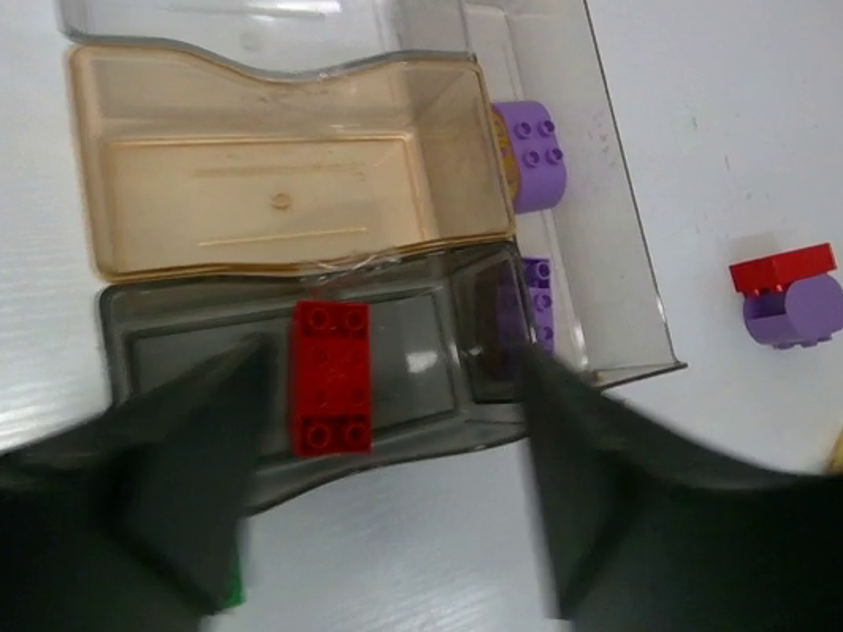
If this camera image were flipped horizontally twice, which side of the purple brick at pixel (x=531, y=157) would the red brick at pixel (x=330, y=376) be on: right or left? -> Left
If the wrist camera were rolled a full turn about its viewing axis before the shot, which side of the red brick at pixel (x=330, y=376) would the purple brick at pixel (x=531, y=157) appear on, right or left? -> Right
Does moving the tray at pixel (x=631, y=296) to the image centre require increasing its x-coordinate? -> No
